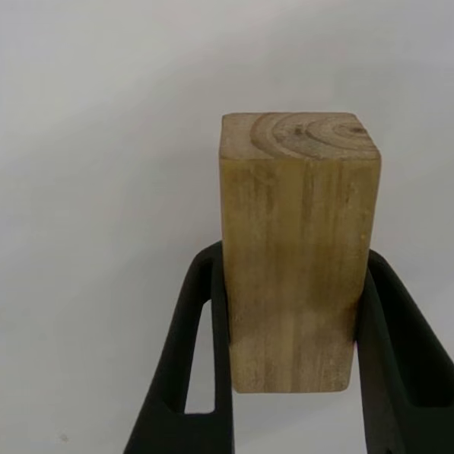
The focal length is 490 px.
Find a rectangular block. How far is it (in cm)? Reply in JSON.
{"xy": [298, 157], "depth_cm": 8.8}
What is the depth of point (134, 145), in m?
0.153
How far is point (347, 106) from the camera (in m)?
0.152
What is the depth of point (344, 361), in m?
0.114
